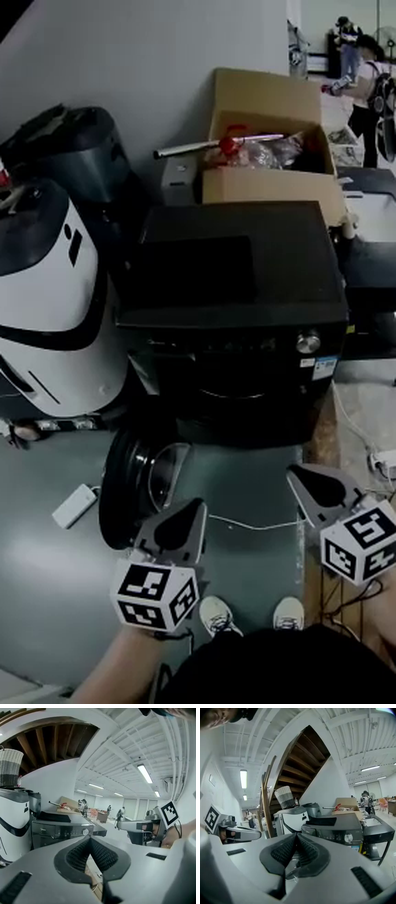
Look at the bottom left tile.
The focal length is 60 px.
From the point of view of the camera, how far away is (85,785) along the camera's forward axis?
15.236ft

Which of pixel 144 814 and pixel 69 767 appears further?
pixel 144 814

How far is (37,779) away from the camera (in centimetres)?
116.1

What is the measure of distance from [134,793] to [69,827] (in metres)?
5.55

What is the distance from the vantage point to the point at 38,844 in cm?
35.7

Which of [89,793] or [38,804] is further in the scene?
[89,793]

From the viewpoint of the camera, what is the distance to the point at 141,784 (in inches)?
123.32

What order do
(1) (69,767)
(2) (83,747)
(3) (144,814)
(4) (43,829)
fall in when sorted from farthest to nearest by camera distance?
(3) (144,814)
(1) (69,767)
(2) (83,747)
(4) (43,829)

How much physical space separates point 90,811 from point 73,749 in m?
5.13

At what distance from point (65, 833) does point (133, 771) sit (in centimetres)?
293.2

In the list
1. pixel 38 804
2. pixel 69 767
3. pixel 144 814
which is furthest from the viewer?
pixel 144 814

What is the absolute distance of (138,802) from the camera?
5463 millimetres

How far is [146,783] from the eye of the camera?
8.669 feet

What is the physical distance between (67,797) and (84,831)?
1.62 m

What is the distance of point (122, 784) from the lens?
395.5 cm

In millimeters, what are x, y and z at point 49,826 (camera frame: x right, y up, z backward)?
(-388, -168, -410)

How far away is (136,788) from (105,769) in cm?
284.8

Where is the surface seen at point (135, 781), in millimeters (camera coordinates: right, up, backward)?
(2051, 1288, -3037)

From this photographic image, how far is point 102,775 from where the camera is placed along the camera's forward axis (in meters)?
3.14

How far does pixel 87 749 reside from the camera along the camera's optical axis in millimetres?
1233

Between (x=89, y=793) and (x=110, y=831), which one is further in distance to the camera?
(x=89, y=793)

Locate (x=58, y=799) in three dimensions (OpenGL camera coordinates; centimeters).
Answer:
(-118.1, 20.0, -165.0)

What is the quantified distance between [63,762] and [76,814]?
170.0cm
